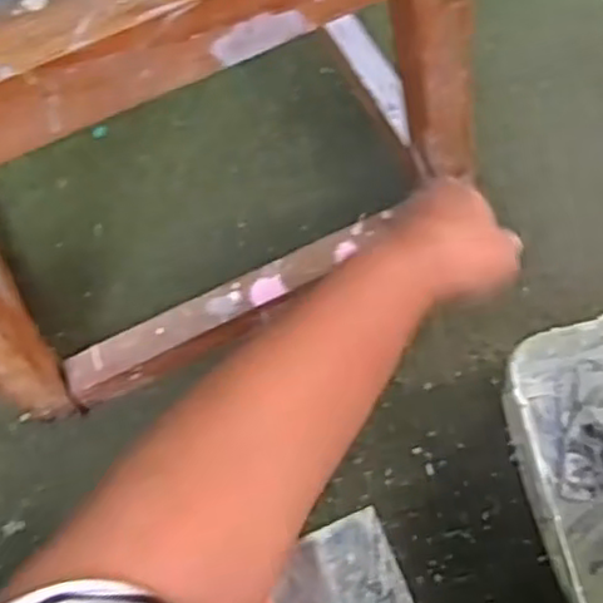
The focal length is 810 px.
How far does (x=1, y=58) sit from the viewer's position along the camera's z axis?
0.327 m

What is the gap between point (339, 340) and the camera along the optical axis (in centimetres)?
35.5

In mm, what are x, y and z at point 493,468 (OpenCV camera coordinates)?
(147, 127, 607)

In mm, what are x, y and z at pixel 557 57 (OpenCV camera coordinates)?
(228, -217, 705)

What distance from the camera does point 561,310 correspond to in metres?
0.650

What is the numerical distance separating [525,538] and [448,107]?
1.055 feet

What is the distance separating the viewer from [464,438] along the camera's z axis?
2.017 feet

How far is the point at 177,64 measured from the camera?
0.352m

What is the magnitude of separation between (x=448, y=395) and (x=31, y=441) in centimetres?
32.1

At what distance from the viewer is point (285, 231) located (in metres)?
0.686

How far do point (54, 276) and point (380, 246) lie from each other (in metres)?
0.369

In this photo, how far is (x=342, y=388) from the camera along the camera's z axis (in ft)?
1.143

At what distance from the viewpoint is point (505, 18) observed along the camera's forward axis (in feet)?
2.386

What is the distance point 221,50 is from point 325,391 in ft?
0.505

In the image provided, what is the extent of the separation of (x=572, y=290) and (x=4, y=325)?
1.396 ft

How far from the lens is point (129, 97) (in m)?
0.359

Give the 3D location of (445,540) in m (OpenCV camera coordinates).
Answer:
(0.108, 0.178, 0.595)
